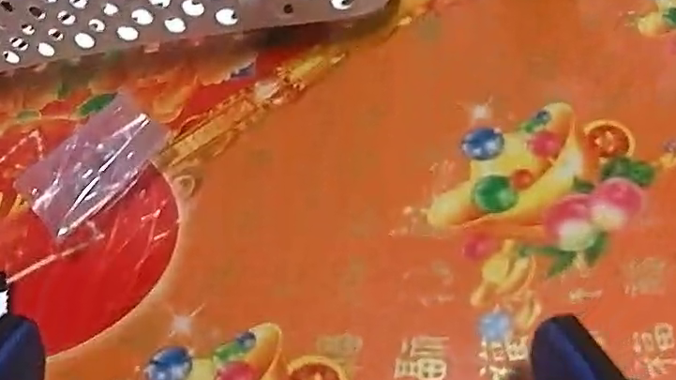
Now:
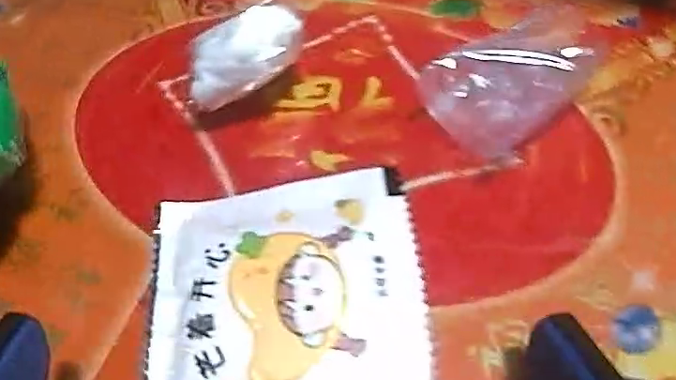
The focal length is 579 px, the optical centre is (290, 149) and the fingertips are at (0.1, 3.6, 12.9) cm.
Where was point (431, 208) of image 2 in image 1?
[36, 289]
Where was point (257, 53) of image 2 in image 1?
out of view
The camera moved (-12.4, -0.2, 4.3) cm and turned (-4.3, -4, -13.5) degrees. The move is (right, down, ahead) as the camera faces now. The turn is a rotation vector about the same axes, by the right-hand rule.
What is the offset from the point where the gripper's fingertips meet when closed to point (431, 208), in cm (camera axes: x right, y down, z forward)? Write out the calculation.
In image 1: (36, 289)
Lens distortion: too large to triangulate
Depth by eye ≈ 15.6 cm
Right of the camera = (x − centre x) × depth / focal length = (431 − 290) × 15.6 / 579 = 3.8 cm
Down from the camera = (y − centre y) × depth / focal length = (208 − 149) × 15.6 / 579 = 1.6 cm
From the fingertips = (right, down, depth) − fingertips = (3.8, 1.6, 15.6) − (0.1, 3.6, 12.9) = (3.7, -2.0, 2.7) cm
Would closing now pinch that exact spot? no
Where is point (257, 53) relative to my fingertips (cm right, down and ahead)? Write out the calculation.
In image 1: out of view, so can't triangulate
Depth by eye ≈ 17.1 cm
Right of the camera = (x − centre x) × depth / focal length = (257 − 290) × 17.1 / 579 = -1.0 cm
Down from the camera = (y − centre y) × depth / focal length = (53 − 149) × 17.1 / 579 = -2.8 cm
From the fingertips = (right, down, depth) − fingertips = (-1.0, -2.8, 17.1) − (0.1, 3.6, 12.9) = (-1.1, -6.4, 4.2) cm
Would closing now pinch that exact spot? no
